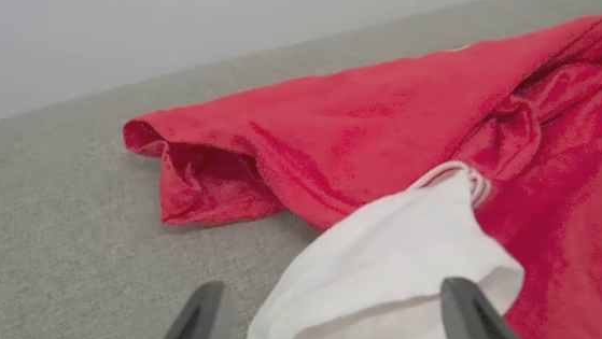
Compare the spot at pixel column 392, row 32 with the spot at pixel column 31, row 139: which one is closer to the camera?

the spot at pixel column 31, row 139

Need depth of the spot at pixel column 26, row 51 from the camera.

49.5 cm

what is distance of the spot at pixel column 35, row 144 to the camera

35.5 cm

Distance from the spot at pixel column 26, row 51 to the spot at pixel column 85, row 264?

31.6 cm

